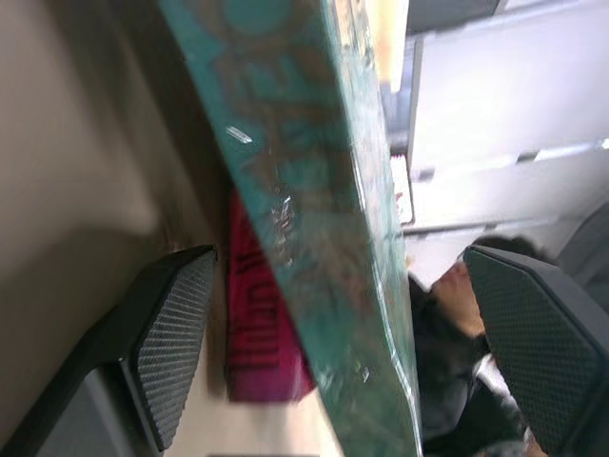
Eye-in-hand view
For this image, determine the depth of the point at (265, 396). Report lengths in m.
0.11
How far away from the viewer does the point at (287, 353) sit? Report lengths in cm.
11
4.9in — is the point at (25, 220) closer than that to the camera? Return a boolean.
true
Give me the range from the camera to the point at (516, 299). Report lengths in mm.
78
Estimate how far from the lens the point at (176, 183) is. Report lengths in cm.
11
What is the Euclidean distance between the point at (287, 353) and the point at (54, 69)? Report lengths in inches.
4
